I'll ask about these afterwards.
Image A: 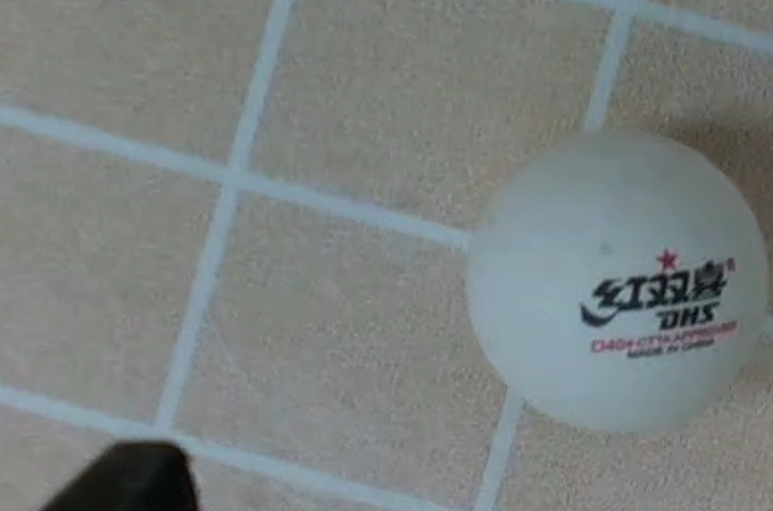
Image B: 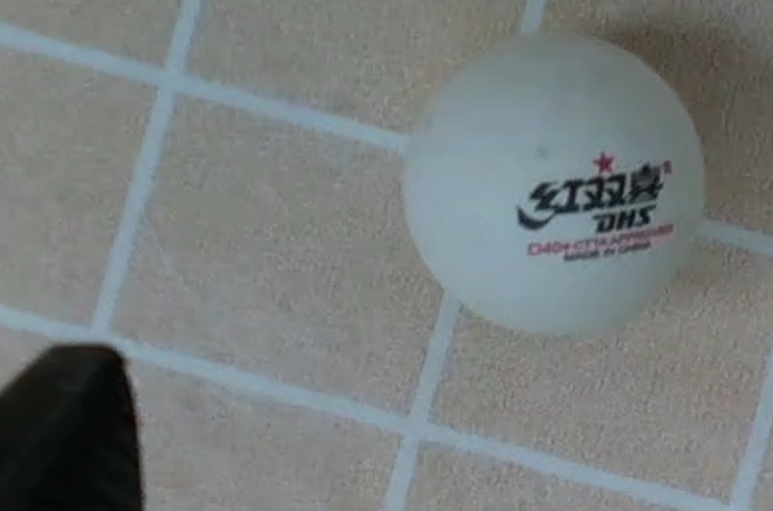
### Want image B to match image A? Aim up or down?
Up.

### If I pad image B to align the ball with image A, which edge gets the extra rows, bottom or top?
Top.

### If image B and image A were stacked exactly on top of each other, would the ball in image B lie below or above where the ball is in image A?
Above.

